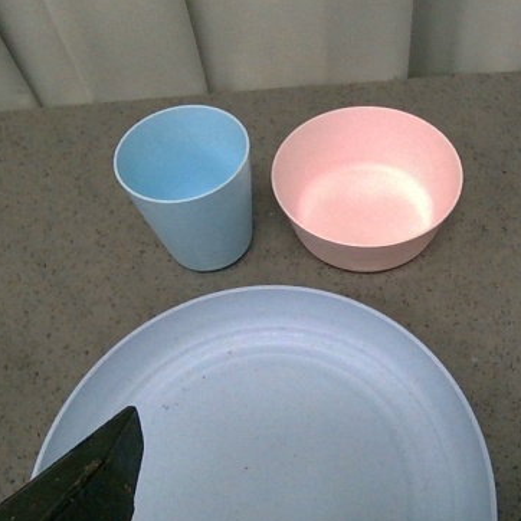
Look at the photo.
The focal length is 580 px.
Question: Robot self-check: advance 30 in in gripper direction; still short of the cup? Answer in JSON.
Answer: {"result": false}

Question: For alignment with the cup, is a left correction of the hand required? Answer in JSON.
Answer: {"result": true}

